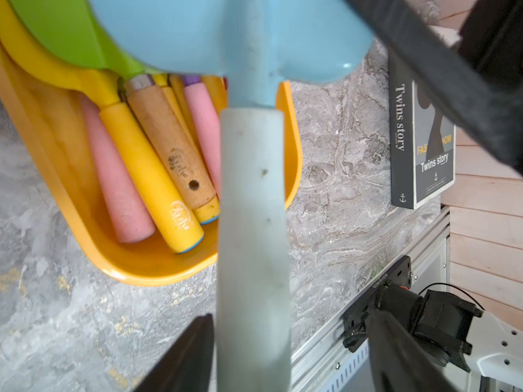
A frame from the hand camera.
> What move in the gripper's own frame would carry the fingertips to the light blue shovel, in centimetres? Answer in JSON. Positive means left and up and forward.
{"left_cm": 1.8, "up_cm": 9.3, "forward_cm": 0.3}
